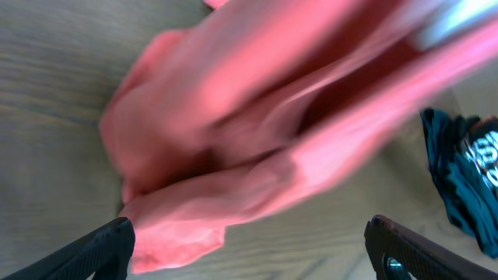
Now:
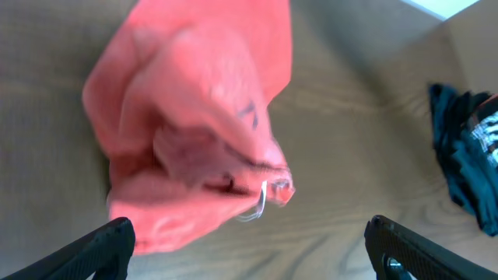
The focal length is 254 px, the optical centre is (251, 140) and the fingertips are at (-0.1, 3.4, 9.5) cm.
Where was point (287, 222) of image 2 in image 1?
[288, 242]
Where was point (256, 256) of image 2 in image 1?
[257, 275]
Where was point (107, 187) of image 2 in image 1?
[119, 207]
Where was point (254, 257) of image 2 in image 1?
[256, 276]
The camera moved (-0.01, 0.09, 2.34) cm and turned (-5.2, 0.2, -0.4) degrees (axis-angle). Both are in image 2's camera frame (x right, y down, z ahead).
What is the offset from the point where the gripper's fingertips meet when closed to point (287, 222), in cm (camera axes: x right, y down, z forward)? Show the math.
In image 1: (288, 242)
Lens distortion: small
With the camera's turn undone = (288, 242) rotated by (5.2, -0.2, 0.4) degrees = (285, 216)
Parallax in y = 216 - 222 = -6 px, too small to triangulate
Estimated depth: about 31.3 cm
Right of the camera = (x - centre x) * depth / focal length = (287 - 251) * 31.3 / 254 = 4.4 cm
Down from the camera = (y - centre y) * depth / focal length = (222 - 140) * 31.3 / 254 = 10.1 cm
Offset = (right, down, depth) - fingertips = (4.4, 10.1, 31.3) - (-0.1, 3.4, 9.5) = (4.5, 6.7, 21.8) cm
Between the fingers? no
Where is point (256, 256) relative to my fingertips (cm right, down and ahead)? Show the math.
In image 1: (257, 275)
Lens distortion: small
With the camera's turn undone = (257, 275) rotated by (5.2, -0.2, 0.4) degrees = (255, 247)
Parallax in y = 247 - 256 = -9 px, too small to triangulate
Estimated depth: about 28.1 cm
Right of the camera = (x - centre x) * depth / focal length = (256 - 251) * 28.1 / 254 = 0.6 cm
Down from the camera = (y - centre y) * depth / focal length = (256 - 140) * 28.1 / 254 = 12.8 cm
Offset = (right, down, depth) - fingertips = (0.6, 12.8, 28.1) - (-0.1, 3.4, 9.5) = (0.7, 9.4, 18.6) cm
Between the fingers? no
